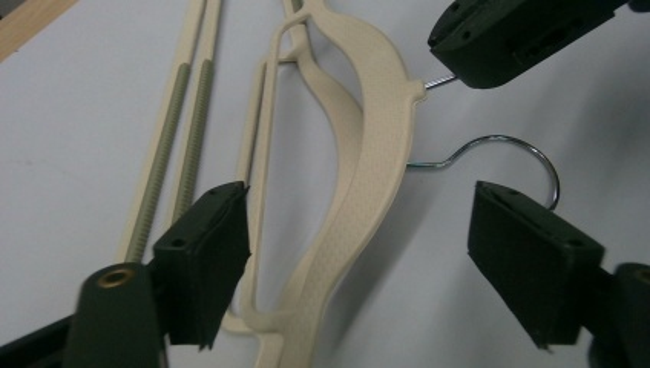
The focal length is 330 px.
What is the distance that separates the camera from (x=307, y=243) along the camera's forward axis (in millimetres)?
151

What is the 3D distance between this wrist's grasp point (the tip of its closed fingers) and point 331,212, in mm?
41

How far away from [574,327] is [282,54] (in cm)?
18.5

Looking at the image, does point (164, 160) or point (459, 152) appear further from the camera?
point (164, 160)

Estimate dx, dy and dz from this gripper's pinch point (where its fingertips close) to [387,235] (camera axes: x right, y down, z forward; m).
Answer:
(0.018, 0.015, 0.034)

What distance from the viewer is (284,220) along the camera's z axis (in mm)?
158

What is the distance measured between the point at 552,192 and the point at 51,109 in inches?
11.29

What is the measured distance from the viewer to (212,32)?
8.53 inches

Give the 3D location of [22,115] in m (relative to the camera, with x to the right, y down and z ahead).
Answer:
(-0.195, -0.044, 0.212)

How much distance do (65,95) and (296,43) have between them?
155 mm

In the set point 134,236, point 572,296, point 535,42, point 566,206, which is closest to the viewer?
point 572,296

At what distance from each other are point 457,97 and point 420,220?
7.0 centimetres

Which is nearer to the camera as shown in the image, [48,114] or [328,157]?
[328,157]

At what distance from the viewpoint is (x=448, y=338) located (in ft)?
0.420

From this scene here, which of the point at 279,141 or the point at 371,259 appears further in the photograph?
the point at 279,141

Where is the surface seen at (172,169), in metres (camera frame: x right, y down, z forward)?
(-0.083, -0.008, 0.179)

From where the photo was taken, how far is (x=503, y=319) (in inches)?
5.02

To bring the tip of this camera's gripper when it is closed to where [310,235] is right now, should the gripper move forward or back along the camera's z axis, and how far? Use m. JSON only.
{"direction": "forward", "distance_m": 0.039}

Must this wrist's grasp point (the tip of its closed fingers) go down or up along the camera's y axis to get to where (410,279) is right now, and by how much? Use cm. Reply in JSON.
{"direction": "down", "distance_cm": 3.3}

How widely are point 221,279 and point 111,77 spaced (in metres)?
0.200

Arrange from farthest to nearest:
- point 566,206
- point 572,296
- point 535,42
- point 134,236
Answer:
point 134,236 > point 566,206 > point 535,42 > point 572,296

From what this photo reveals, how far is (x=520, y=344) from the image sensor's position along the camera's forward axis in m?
0.124

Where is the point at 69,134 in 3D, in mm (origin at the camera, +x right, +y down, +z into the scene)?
(-155, -30, 200)

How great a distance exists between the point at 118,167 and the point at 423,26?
0.192 meters

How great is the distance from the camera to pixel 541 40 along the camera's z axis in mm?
87

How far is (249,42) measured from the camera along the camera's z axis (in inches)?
8.22

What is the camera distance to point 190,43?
21.5 cm
